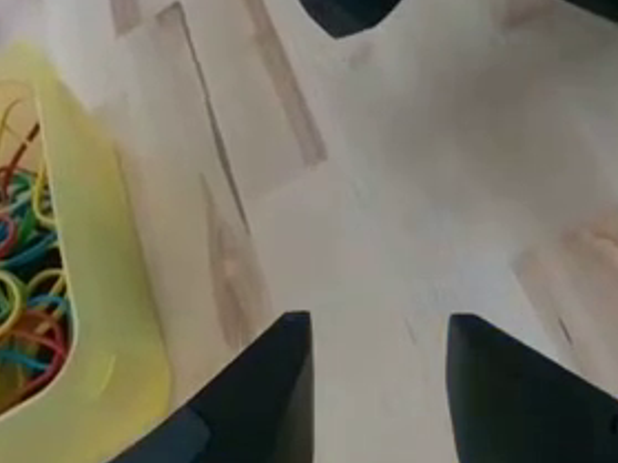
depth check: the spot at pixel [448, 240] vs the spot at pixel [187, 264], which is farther spot at pixel [187, 264]
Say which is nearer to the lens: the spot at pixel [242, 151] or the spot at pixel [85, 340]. spot at pixel [85, 340]
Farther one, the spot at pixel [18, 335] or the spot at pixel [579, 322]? spot at pixel [18, 335]
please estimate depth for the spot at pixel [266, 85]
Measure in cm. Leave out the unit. 34.0
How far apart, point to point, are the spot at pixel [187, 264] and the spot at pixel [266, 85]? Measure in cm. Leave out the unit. 9.5
